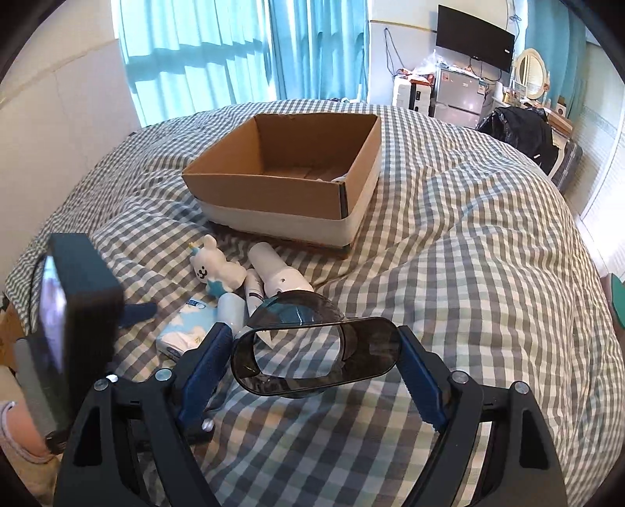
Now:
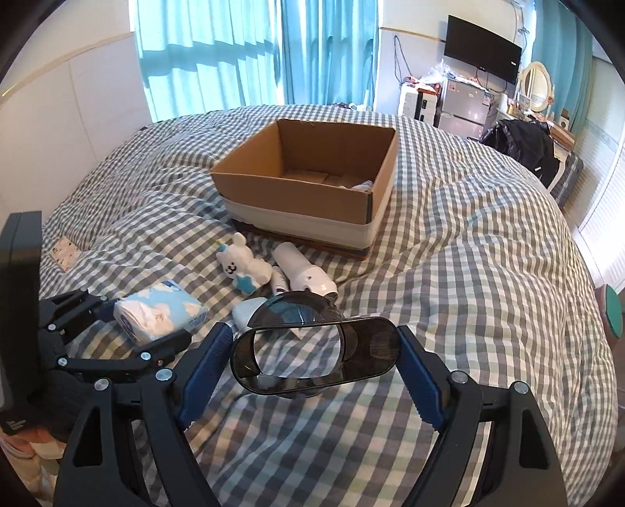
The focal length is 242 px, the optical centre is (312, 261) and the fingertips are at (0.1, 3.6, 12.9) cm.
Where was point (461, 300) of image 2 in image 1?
[452, 302]
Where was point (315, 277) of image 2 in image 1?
[289, 280]
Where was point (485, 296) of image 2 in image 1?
[481, 296]
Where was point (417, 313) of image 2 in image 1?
[400, 319]
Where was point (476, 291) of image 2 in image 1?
[470, 290]
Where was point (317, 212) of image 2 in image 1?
[292, 209]
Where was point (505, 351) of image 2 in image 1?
[504, 364]
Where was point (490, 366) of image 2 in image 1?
[485, 382]
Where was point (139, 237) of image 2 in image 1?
[114, 244]
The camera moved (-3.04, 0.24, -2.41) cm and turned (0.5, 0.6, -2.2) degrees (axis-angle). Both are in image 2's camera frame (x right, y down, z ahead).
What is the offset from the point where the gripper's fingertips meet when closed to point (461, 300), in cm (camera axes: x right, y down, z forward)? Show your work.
Same point in image 1: (452, 302)
Lens distortion: too large to triangulate
Depth ≈ 19.1 cm
Right of the camera ≈ 13.9 cm
Down from the camera ≈ 3.6 cm
Offset = (right, down, depth) − fingertips = (13.9, 3.6, 19.1) − (0.1, 3.6, 12.9) = (13.8, 0.0, 6.2) cm
Between the fingers? no
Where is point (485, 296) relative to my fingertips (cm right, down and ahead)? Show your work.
Same point in image 1: (481, 296)
Lens distortion: too large to triangulate
Depth ≈ 18.6 cm
Right of the camera ≈ 16.6 cm
Down from the camera ≈ 3.3 cm
Offset = (right, down, depth) − fingertips = (16.6, 3.3, 18.6) − (0.1, 3.6, 12.9) = (16.5, -0.3, 5.7) cm
Between the fingers? no
